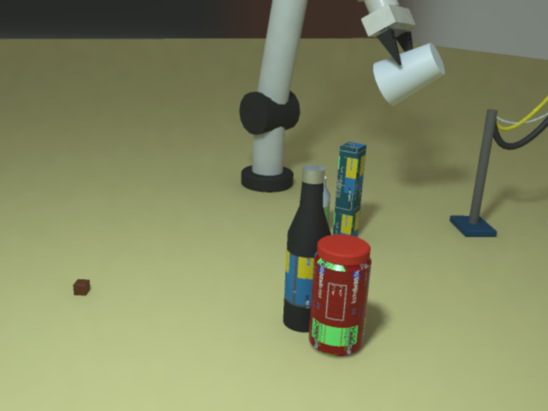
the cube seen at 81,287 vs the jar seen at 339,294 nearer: The jar.
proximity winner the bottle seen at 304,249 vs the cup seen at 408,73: The bottle.
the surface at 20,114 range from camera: 2.070m.
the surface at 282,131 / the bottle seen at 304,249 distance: 0.641m.
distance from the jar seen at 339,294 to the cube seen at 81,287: 0.403m.
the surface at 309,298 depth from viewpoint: 0.791m.
